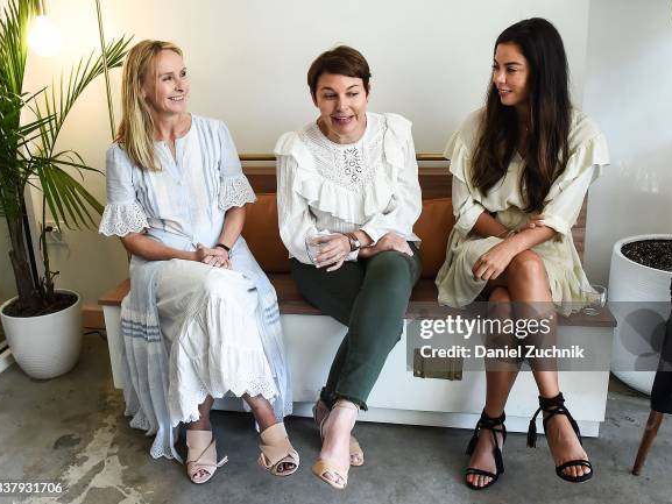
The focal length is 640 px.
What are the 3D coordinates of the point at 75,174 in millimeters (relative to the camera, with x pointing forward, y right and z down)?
(2838, -1149, -344)

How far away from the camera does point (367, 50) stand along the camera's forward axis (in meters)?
2.46

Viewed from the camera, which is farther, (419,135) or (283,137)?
(419,135)

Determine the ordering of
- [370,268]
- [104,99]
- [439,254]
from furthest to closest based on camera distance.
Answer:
[104,99]
[439,254]
[370,268]

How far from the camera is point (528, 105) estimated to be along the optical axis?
6.52 ft

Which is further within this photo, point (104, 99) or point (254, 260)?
point (104, 99)

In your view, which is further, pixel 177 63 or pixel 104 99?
pixel 104 99

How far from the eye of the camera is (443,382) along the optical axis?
2036mm

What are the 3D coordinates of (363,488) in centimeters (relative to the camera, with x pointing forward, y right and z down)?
(187, 8, 69)

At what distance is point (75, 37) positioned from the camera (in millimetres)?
2646

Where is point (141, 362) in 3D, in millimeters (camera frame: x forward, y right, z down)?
(2053, -620, 353)

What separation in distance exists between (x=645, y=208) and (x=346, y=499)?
64.8 inches

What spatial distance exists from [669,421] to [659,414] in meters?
0.40

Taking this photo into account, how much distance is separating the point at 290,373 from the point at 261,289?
1.04ft

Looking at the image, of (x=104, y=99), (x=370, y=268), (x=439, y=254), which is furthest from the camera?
(x=104, y=99)

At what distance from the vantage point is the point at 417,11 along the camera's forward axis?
2386 mm

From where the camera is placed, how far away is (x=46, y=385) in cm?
255

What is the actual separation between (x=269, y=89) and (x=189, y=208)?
728mm

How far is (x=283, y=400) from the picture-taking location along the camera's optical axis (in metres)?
2.10

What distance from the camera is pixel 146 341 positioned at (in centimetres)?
202

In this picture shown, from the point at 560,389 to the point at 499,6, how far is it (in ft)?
4.50

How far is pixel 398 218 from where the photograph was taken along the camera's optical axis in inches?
82.2

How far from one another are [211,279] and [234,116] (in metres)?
1.01
